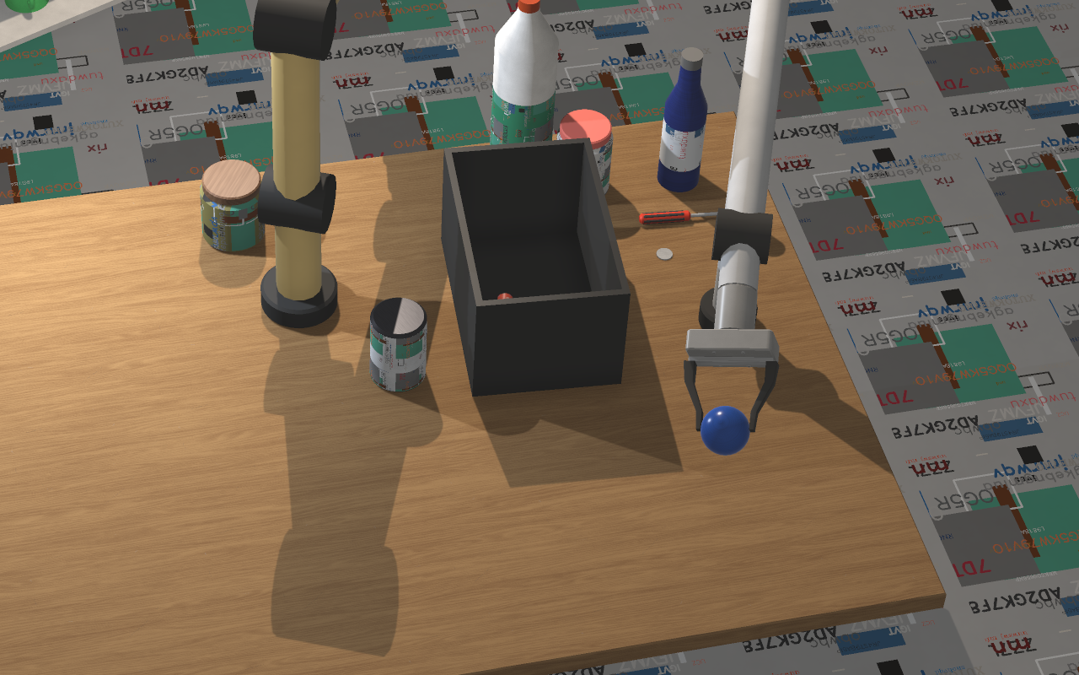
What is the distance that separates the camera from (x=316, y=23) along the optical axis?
3252mm

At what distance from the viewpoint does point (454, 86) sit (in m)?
5.151

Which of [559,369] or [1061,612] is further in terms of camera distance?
[1061,612]

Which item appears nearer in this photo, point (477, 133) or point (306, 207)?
point (306, 207)

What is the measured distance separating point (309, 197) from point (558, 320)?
0.358m

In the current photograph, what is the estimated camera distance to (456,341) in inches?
141.74

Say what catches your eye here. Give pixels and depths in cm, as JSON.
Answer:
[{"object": "screwdriver", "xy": [669, 217], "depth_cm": 377.0}, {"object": "bottle", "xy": [524, 78], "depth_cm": 366.7}]

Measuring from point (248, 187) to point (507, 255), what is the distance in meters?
0.370

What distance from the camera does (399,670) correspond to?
10.557ft

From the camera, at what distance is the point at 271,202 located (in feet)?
11.358

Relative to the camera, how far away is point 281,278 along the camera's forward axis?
3.573m

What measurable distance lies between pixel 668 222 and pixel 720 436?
2.589 ft

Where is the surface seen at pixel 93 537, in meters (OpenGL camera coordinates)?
(-0.554, -0.249, -3.336)

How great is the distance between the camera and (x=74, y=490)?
338.7 cm

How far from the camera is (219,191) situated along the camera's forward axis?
3.629 meters

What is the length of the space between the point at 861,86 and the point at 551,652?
2232 millimetres

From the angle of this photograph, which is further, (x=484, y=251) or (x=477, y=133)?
(x=477, y=133)

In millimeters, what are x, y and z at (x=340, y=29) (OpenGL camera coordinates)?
(-389, 604, -5252)
